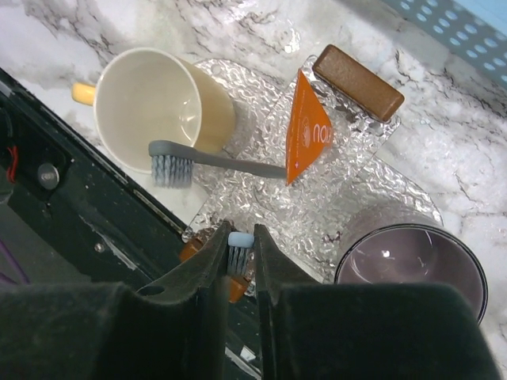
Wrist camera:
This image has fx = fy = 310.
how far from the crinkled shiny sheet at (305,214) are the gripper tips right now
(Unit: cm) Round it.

9

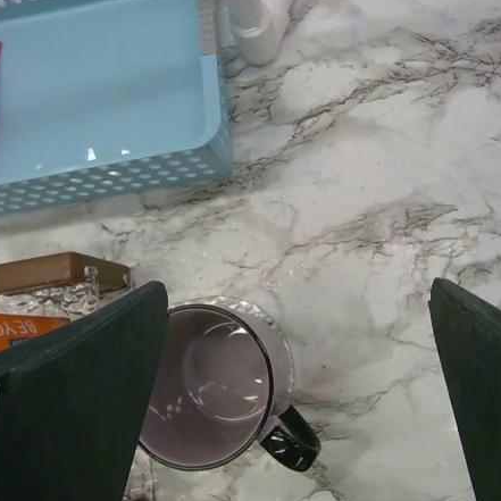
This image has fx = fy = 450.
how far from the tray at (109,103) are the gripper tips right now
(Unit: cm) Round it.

33

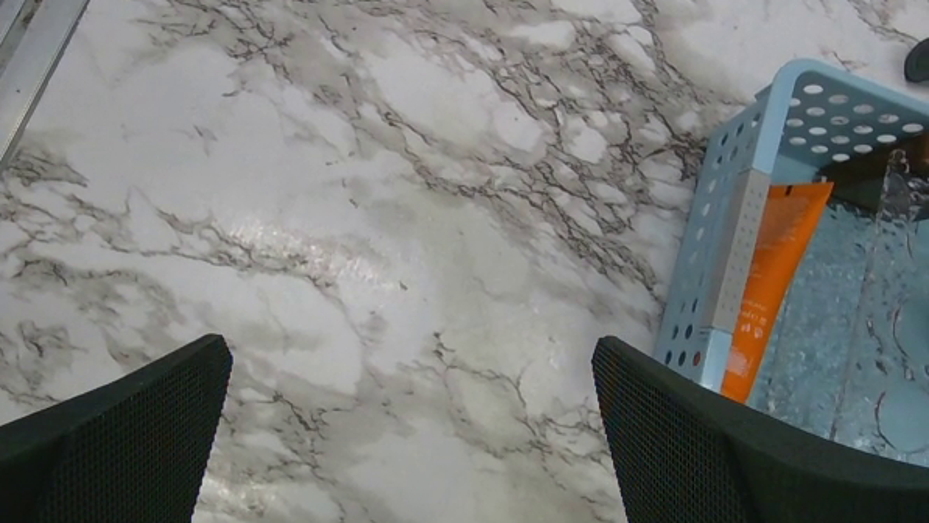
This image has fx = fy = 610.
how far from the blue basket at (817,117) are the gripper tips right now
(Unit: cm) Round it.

30

